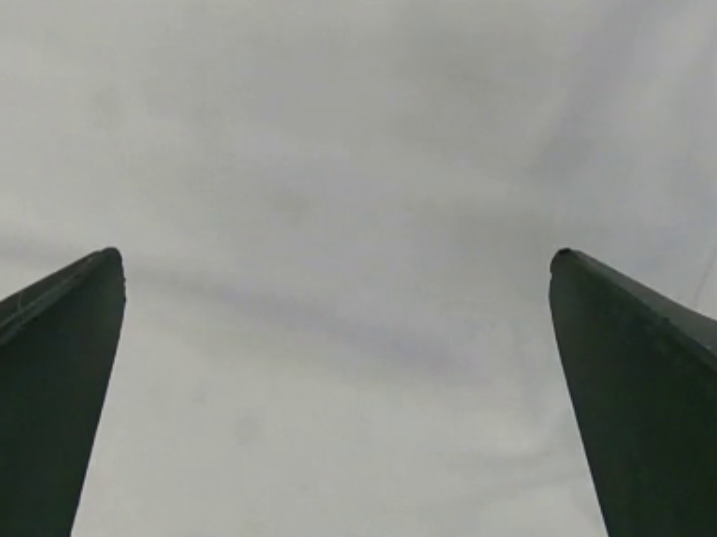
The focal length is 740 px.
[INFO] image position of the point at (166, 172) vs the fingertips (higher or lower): Higher.
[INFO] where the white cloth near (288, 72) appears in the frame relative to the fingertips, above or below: Above.
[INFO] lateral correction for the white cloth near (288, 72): Left by 18 millimeters.
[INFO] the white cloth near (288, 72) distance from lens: 264 millimeters.
